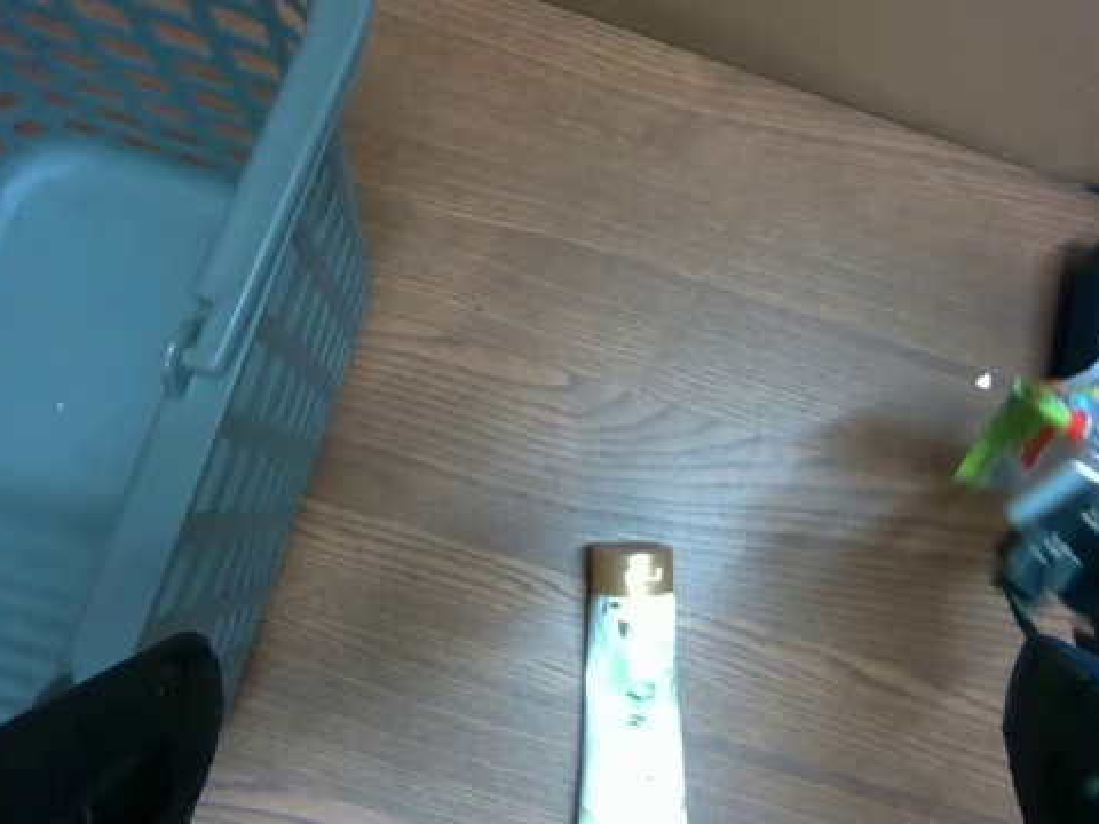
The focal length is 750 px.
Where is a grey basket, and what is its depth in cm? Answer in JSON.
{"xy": [120, 252], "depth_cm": 45.8}
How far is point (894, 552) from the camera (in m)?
0.492
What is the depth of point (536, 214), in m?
0.495
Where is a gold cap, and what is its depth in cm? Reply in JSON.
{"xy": [628, 564], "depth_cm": 43.0}
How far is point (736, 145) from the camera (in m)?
0.523
